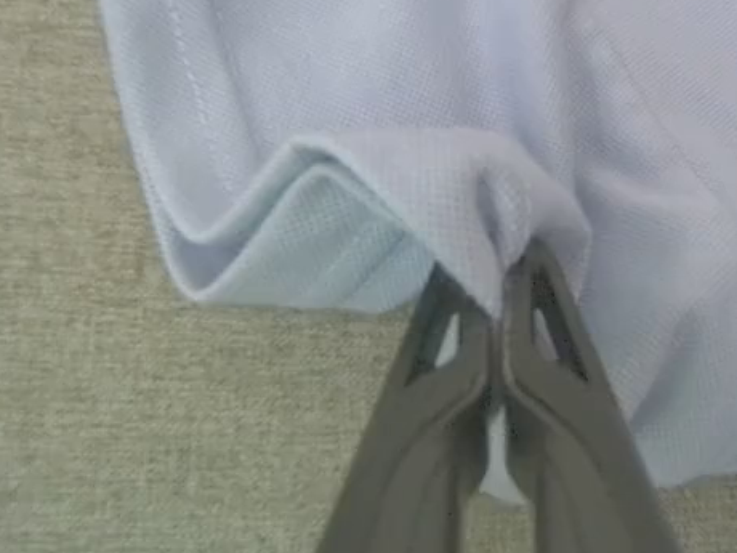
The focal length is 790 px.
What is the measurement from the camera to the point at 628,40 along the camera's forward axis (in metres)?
0.156

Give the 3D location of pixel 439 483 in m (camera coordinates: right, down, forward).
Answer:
(0.007, 0.018, 0.072)

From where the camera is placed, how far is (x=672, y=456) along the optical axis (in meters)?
0.134

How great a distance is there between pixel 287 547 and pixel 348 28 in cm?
9.3

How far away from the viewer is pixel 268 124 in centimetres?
14.6

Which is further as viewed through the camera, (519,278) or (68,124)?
(68,124)

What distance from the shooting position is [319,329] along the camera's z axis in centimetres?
14.4

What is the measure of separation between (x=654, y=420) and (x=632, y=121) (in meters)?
0.057

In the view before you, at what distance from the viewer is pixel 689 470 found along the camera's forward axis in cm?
13.6

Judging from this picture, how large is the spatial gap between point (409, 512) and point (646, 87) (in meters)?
0.116

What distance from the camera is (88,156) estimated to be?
0.479 ft

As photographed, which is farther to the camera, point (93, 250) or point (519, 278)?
point (93, 250)

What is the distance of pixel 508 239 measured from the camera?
94 millimetres

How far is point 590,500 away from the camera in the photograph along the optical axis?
0.067m

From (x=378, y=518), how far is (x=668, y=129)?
11.4 cm

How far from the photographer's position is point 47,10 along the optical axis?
0.493ft

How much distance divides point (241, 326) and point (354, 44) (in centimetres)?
5.5

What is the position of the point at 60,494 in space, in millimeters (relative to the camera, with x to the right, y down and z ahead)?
(-48, 34, 138)

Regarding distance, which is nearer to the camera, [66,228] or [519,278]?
[519,278]

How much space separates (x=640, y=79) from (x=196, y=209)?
3.54 inches

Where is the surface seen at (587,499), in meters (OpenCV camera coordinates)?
(0.019, 0.019, 0.067)
